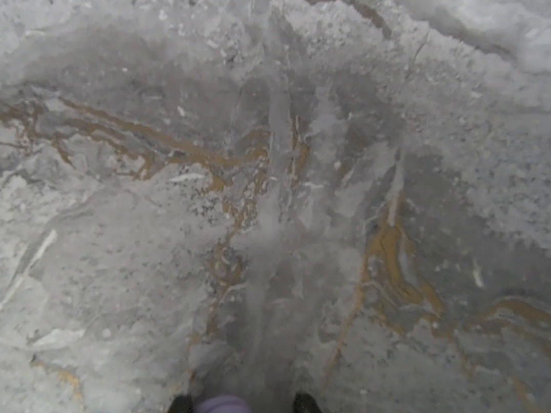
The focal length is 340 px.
What's the range from the camera to the surface at 94,143, in m?
Roughly 0.103 m.
Which has the larger depth value, the surface at 453,193 or the surface at 55,396?
The surface at 453,193.
What depth does the camera see the surface at 177,13 at, in m?
Roughly 0.112 m.
Depth of the surface at 25,142 from the viewer, in m?
Roughly 0.101 m.
Range to the surface at 507,263, in m?
Roughly 0.110 m.
Depth estimate for the surface at 351,370, please. Report lengths in m.
Roughly 0.101 m.
How far are the surface at 94,143 and the surface at 351,370 from each other, in m?
Roughly 0.101 m.
